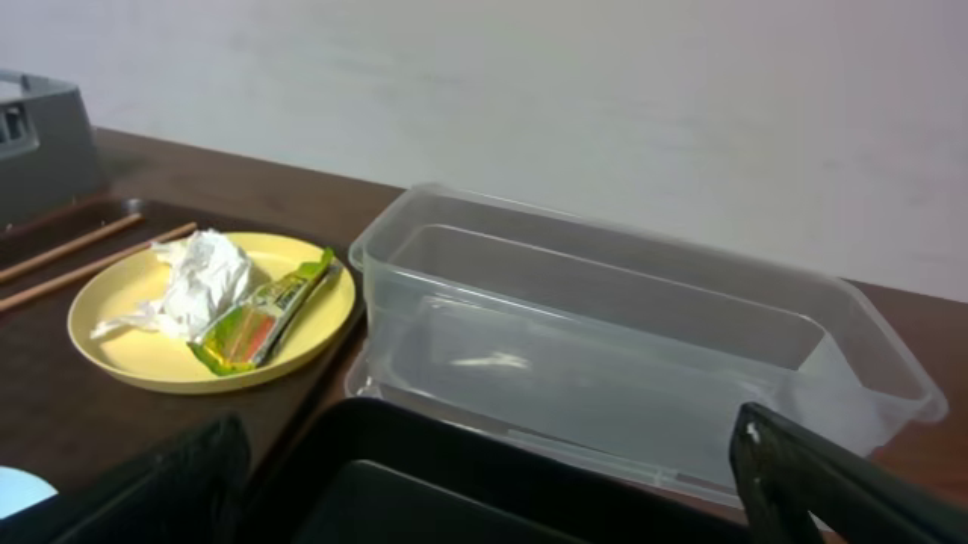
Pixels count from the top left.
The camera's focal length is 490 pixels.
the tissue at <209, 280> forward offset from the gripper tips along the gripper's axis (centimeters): 24.2
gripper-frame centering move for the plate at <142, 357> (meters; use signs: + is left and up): +0.220, -0.112
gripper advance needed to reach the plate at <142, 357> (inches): 7.5
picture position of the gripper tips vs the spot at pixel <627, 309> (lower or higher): lower
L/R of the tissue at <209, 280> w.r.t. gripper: left
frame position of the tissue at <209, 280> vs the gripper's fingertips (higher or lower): higher
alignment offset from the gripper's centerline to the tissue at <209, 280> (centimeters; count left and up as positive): +19.5, -8.1
